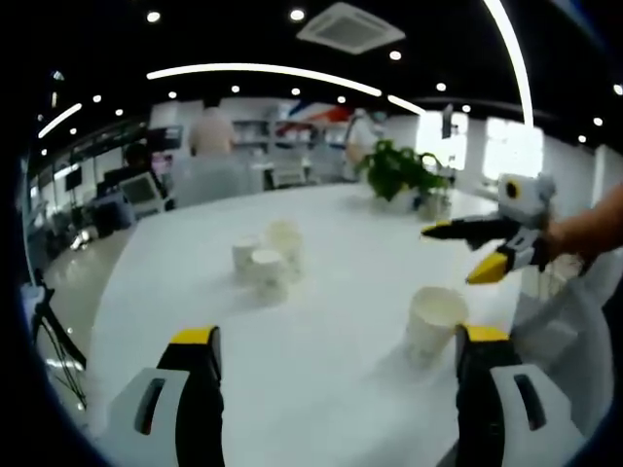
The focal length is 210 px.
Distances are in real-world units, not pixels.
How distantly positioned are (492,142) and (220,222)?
5966mm

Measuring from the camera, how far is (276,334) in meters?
0.274

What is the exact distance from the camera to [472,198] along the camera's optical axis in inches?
56.33

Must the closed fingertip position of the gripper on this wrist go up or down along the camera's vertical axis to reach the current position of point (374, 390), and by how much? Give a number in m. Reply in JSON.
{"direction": "down", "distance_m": 0.130}

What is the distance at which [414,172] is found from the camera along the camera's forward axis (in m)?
0.731

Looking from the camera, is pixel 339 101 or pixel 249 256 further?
pixel 339 101

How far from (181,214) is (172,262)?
18.86 inches

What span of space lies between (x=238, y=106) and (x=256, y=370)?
18.066 feet

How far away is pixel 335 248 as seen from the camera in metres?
0.534

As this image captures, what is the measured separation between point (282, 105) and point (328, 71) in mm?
1589

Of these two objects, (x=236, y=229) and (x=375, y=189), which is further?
(x=375, y=189)

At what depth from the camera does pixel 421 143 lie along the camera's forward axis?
5506 millimetres

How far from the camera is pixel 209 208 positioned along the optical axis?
0.837m

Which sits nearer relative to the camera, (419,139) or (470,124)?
(470,124)

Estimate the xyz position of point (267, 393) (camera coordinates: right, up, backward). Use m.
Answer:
(-0.077, -0.181, -0.185)

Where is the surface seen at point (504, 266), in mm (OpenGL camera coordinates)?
(185, -29, -165)

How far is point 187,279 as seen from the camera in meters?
0.363

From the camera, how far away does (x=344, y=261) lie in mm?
479

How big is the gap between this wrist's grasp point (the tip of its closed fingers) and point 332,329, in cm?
18.8

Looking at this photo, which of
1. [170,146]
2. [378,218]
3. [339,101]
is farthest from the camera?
[339,101]

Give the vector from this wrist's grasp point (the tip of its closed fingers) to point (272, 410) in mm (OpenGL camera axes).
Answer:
(-65, -139, -41)

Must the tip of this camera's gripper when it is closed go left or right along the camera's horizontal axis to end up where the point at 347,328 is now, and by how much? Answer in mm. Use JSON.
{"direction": "right", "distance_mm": 24}

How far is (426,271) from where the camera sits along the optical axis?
0.440 m

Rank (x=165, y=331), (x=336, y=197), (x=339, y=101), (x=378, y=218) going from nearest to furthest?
(x=165, y=331), (x=378, y=218), (x=336, y=197), (x=339, y=101)

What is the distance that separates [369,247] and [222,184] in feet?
2.871

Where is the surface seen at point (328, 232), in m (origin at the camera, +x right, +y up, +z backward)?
(-0.013, 0.022, -0.633)

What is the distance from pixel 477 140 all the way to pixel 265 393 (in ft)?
20.295
